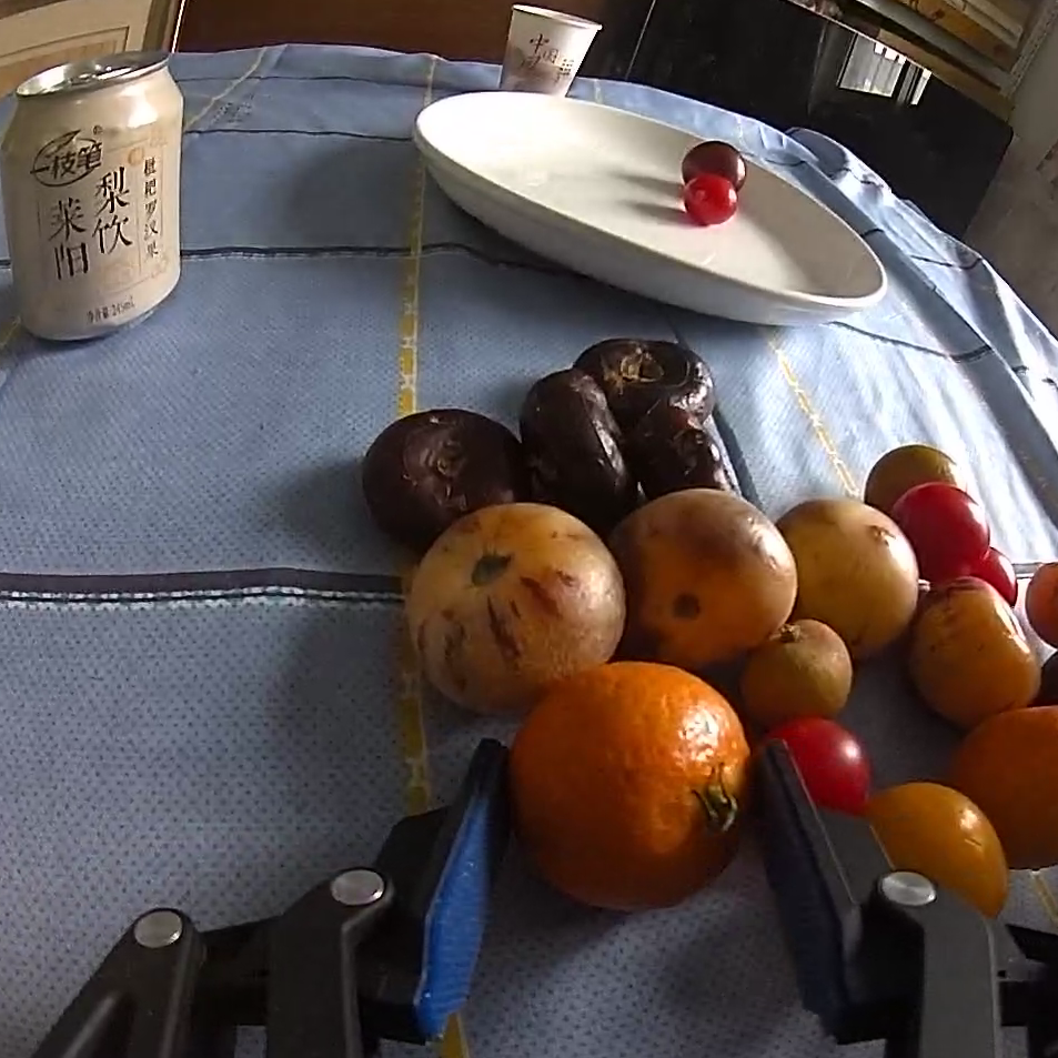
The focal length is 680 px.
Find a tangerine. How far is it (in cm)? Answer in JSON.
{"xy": [631, 754], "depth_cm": 10.2}
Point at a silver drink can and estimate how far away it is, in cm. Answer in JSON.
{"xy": [100, 288], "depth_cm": 15.0}
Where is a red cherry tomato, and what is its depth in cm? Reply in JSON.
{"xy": [835, 764], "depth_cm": 13.7}
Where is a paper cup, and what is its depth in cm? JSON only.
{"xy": [544, 48], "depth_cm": 39.5}
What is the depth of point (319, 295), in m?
0.211
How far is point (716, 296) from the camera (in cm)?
24.3
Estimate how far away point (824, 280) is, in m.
0.343
